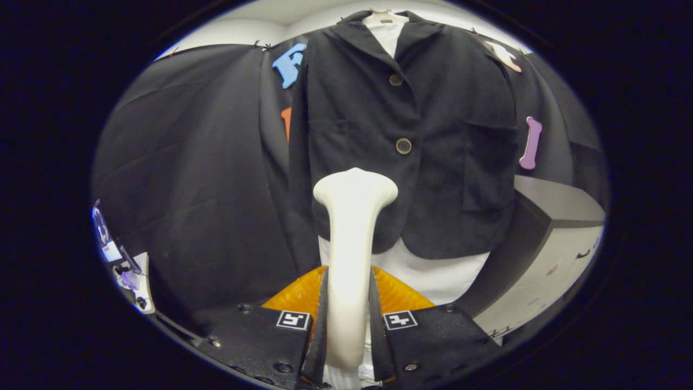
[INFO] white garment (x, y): (433, 271)
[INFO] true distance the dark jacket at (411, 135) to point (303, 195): 24.1 centimetres.
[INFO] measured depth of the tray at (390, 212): No tray in this image.
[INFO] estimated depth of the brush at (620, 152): No brush in view.
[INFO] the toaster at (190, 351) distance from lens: Not in the image.
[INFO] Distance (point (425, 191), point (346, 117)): 17.8 centimetres.
